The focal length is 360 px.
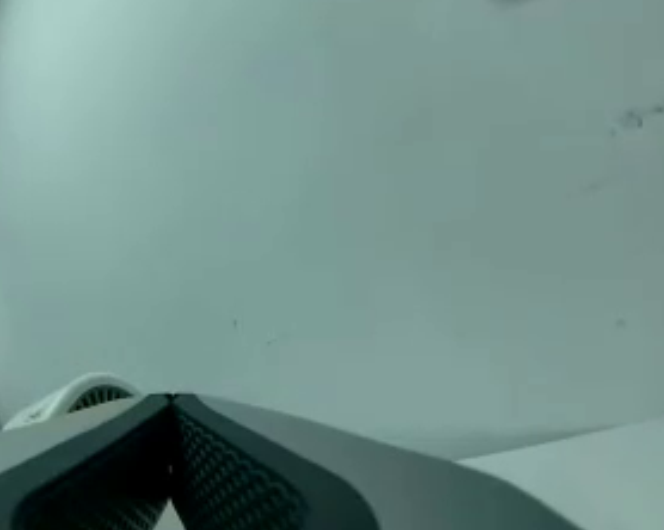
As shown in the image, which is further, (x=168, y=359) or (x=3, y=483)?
(x=168, y=359)

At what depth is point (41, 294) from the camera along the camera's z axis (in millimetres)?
879

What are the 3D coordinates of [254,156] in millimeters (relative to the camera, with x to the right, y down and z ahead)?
(-99, -147, 472)

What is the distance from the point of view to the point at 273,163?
46.4 cm

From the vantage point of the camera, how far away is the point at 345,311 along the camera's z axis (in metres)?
0.484

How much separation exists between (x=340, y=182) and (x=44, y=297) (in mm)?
1002

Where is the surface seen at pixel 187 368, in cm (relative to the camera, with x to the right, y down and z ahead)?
(-26.3, 20.5, 64.4)

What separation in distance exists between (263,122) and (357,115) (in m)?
0.125

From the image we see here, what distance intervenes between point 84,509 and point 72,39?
86.8 cm

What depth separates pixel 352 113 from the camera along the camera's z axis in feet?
1.343

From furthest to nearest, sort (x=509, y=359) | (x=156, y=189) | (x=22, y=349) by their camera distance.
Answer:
(x=22, y=349) → (x=156, y=189) → (x=509, y=359)

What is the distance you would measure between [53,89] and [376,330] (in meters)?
0.855

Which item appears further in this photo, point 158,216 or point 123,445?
point 158,216

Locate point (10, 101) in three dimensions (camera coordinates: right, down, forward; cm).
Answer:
(-91.0, -49.6, 71.0)

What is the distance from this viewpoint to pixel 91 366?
0.829m

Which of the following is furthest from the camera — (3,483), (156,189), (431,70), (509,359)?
(156,189)

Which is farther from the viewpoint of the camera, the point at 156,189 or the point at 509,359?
the point at 156,189

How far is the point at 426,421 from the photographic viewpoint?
0.479 metres

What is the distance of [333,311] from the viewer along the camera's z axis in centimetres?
49.1

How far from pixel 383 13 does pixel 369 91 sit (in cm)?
8.8

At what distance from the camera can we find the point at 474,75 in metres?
0.354

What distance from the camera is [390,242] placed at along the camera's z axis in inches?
17.24
